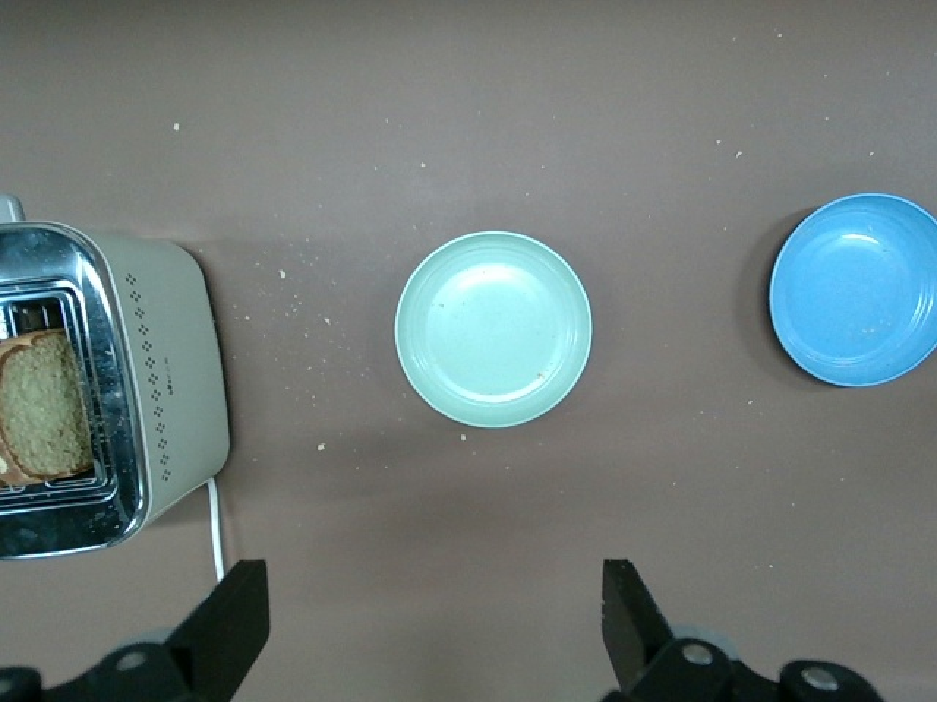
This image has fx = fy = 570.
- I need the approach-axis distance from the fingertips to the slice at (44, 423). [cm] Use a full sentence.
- Looking down the gripper's axis, the fingertips are behind the slice at (44, 423) by 24.7 centimetres.
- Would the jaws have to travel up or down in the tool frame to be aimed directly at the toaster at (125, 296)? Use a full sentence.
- In the gripper's frame, pointing straight at the toaster at (125, 296) requires the gripper to move up.
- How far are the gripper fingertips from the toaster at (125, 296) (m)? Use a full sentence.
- Measured from the fingertips, the toaster at (125, 296) is 0.378 metres away.
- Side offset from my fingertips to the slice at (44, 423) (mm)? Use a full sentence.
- In the left-right direction, the slice at (44, 423) is displaced from the claw by 304 millimetres left.
